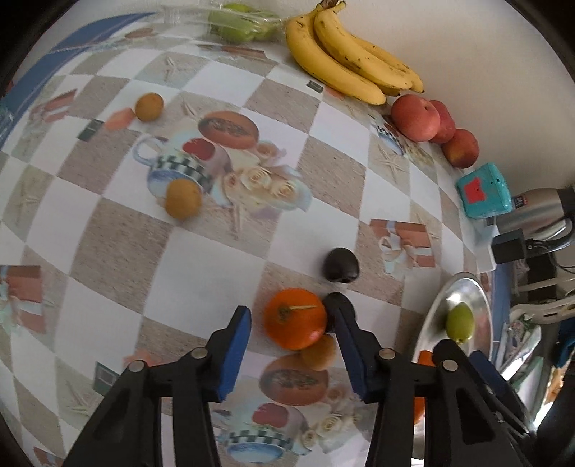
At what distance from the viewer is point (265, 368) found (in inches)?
5.12

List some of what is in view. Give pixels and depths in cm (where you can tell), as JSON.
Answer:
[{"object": "dark fruit", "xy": [336, 305]}, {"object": "small brown fruit", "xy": [319, 351], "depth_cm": 12.5}, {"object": "loose orange", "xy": [295, 318], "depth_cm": 11.4}]

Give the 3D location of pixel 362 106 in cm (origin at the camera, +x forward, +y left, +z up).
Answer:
(22.9, -9.1, 18.9)

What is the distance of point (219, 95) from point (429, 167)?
286mm

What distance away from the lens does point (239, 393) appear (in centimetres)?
11.9

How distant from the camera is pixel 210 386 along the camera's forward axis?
0.062 meters

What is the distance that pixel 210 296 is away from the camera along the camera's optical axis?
0.128 metres

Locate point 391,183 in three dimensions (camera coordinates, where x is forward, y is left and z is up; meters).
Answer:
(0.209, -0.106, 0.073)

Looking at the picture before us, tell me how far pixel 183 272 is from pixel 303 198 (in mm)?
102

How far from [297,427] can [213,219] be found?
16.1 cm

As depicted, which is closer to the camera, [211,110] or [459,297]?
[211,110]

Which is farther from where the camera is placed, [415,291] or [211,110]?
[415,291]

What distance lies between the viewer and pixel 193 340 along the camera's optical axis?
4.64 inches

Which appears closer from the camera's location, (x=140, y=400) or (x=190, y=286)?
(x=140, y=400)

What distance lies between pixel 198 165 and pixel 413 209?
21.7cm

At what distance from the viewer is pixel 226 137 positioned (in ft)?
0.502

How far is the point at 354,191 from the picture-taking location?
18.7 cm

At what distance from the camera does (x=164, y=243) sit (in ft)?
0.405
